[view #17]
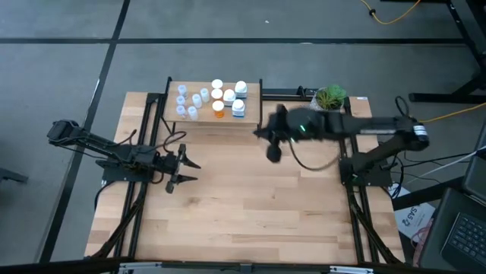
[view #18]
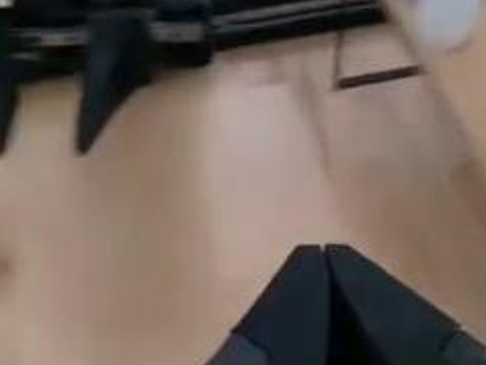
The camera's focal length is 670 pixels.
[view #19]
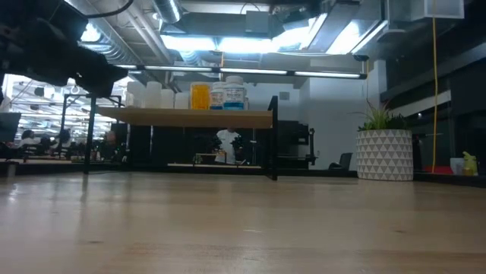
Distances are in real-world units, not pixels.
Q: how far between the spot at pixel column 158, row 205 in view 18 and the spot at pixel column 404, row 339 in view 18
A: 44.9cm
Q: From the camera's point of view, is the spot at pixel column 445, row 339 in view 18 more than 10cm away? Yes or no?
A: no
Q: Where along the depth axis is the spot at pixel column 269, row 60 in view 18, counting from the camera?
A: 61.8cm
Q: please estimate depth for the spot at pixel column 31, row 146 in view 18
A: 56.7cm
